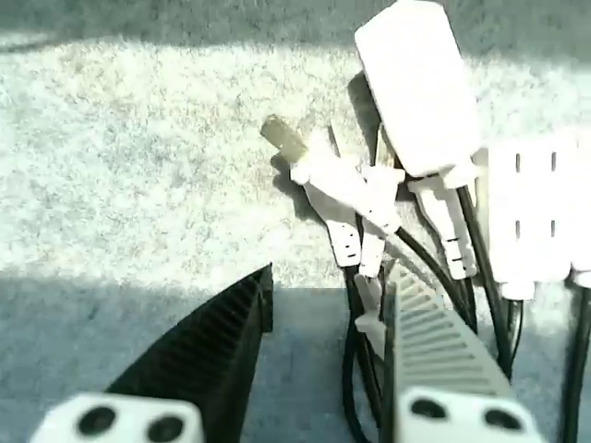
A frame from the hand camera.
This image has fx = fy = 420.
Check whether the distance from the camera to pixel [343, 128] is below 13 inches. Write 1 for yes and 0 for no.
1
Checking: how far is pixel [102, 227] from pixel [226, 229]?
roughly 1.9 inches
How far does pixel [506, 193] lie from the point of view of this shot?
roughly 5.6 inches
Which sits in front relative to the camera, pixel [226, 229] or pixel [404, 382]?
pixel [404, 382]
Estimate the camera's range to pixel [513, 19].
roughly 6.1 inches
